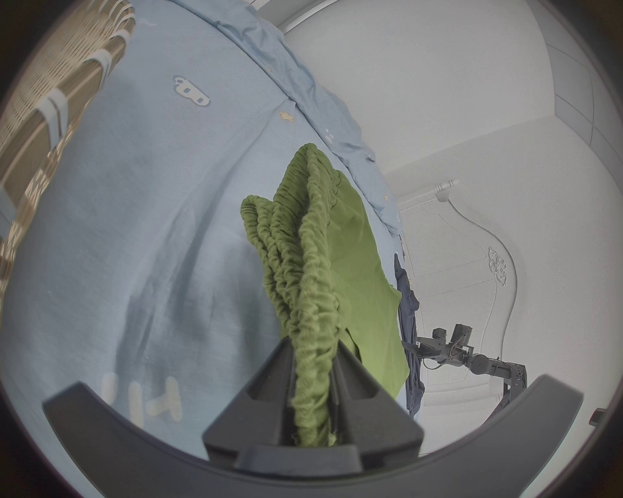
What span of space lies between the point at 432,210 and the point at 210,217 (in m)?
1.353

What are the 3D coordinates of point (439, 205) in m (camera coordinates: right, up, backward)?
(0.930, 0.323, -1.016)

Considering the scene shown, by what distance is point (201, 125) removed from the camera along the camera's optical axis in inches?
4.52

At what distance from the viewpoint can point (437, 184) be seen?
1084mm

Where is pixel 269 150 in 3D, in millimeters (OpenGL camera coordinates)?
(-52, 125, -190)

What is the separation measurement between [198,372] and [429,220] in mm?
1341

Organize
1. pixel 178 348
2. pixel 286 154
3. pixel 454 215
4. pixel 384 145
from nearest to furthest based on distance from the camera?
pixel 178 348
pixel 286 154
pixel 454 215
pixel 384 145

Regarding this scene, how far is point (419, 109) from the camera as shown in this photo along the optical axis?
99.4cm

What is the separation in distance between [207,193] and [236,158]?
0.056 m

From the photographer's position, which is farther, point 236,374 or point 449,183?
point 449,183

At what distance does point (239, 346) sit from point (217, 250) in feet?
0.218

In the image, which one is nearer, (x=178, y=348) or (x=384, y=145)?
(x=178, y=348)

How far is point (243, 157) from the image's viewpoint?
0.494ft

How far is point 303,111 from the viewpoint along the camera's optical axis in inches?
13.58

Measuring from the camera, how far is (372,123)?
117.2 centimetres

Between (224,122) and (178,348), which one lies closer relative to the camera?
(178,348)

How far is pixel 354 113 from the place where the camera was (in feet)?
3.673

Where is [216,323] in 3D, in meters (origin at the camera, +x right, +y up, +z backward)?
(-0.058, -0.046, -0.091)

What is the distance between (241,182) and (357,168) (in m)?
0.460

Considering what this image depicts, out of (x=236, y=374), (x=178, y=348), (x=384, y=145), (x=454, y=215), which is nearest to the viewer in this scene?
(x=178, y=348)

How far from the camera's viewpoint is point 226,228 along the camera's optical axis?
0.383 ft

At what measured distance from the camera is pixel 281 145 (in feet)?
0.712

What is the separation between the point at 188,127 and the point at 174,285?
5.15 inches
